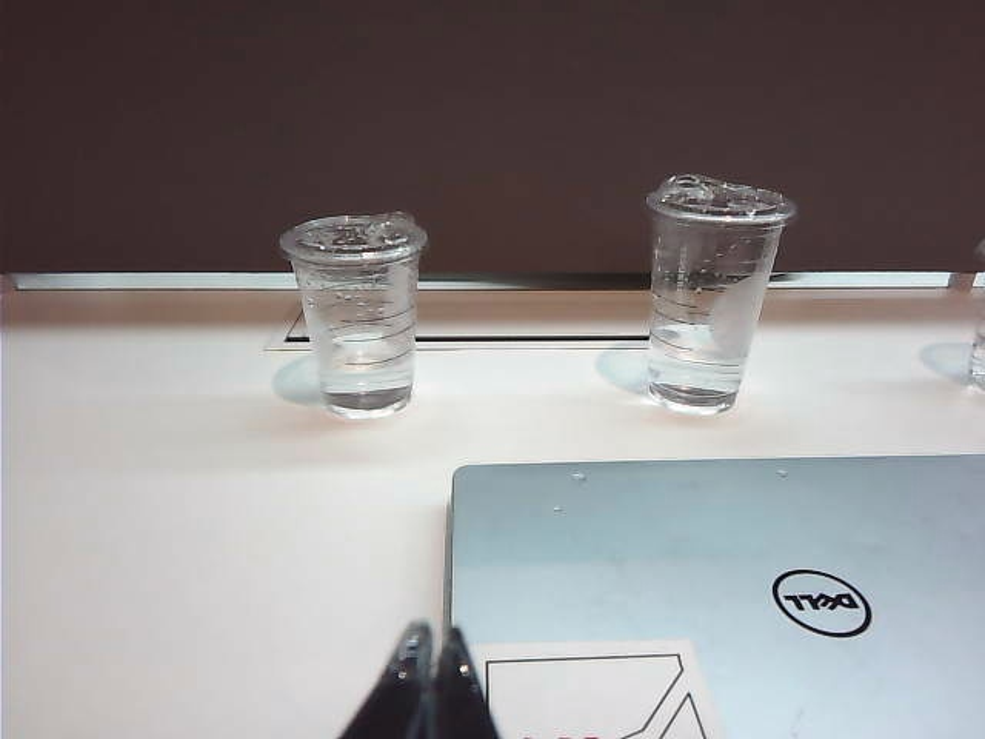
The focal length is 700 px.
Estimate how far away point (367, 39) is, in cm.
61.2
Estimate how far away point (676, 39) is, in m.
0.622
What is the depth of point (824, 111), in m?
0.657
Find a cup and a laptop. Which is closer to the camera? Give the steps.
Cup: at (356, 316), depth: about 45.3 cm
Laptop: at (724, 591), depth: about 31.3 cm
Comparison: 31.3 < 45.3
Closer to the camera: laptop
